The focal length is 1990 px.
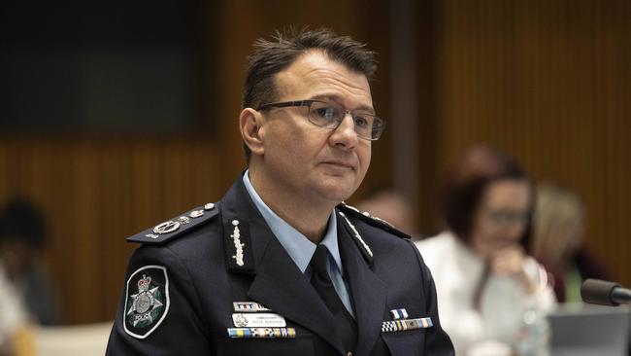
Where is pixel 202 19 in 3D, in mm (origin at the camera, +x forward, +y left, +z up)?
(16500, 939, 1310)

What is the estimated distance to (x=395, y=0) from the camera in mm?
17250

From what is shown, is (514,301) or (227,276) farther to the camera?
(514,301)

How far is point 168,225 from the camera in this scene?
474 cm

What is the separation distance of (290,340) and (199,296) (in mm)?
234

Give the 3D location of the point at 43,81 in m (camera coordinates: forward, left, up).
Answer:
(15.74, 2.16, 0.77)

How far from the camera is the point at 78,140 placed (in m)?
16.1

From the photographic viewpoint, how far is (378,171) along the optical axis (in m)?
17.2

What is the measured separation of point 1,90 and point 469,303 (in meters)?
7.90

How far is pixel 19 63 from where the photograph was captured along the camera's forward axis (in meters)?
15.6

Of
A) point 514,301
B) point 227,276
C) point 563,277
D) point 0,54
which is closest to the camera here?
point 227,276

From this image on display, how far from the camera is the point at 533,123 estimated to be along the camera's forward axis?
17.6 m

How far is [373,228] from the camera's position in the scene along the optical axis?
548 centimetres

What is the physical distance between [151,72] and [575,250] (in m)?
4.19

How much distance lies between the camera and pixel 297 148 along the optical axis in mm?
4746

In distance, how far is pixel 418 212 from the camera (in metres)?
17.4

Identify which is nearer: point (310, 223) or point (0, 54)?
point (310, 223)

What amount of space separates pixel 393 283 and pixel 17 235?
9595mm

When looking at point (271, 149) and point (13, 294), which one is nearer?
point (271, 149)

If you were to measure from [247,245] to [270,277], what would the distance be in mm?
121

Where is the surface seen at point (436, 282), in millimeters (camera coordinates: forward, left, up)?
(8383, -510, -440)

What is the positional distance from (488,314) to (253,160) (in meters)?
3.47

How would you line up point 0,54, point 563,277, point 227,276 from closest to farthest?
point 227,276 → point 563,277 → point 0,54
